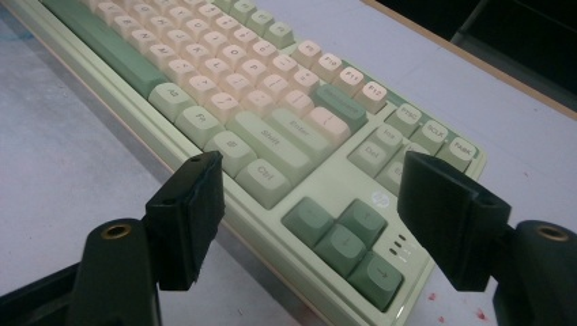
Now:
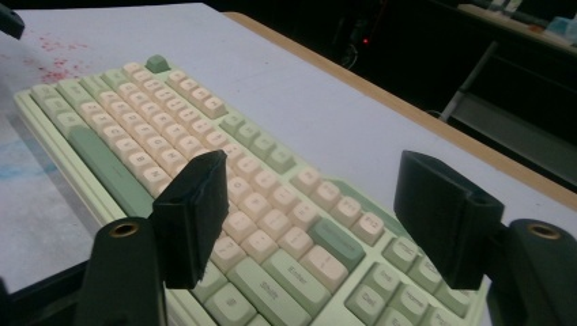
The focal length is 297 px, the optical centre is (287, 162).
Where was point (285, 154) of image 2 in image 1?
[284, 28]
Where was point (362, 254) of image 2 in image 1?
[365, 118]
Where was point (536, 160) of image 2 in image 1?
hidden
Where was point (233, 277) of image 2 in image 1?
[232, 125]
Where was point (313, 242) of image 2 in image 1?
[315, 104]
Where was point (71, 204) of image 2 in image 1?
[54, 69]
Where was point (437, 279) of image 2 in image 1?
[440, 139]
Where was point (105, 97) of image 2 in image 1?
out of view
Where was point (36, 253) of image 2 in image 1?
[19, 107]
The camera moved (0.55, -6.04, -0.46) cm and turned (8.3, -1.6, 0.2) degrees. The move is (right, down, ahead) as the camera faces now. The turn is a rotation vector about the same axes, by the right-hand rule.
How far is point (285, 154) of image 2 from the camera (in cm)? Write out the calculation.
In image 1: (284, 28)
Lens distortion: small
Without the rotation = (284, 28) rotated by (-8.3, 1.6, -0.2) degrees = (292, 77)
Parallax in y = 77 - 154 = -77 px
Pixels from centre = 77 - 162 = -85 px
Depth = (focal length * move down - pixels from centre * move ahead) / parallax = (297 * (-6.04) - (-85) * (-0.46)) / (-77) = (-1793.88 - 39.1) / (-77) = -1832.98 / (-77) = 23.8 cm
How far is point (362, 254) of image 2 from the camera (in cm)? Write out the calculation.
In image 1: (365, 118)
Lens distortion: small
Without the rotation = (365, 118) rotated by (-8.3, 1.6, -0.2) degrees = (373, 161)
Parallax in y = 161 - 254 = -93 px
Pixels from centre = 161 - 162 = -1 px
Depth = (focal length * move down - pixels from centre * move ahead) / parallax = (297 * (-6.04) - (-1) * (-0.46)) / (-93) = (-1793.88 - 0.46) / (-93) = -1794.34 / (-93) = 19.3 cm
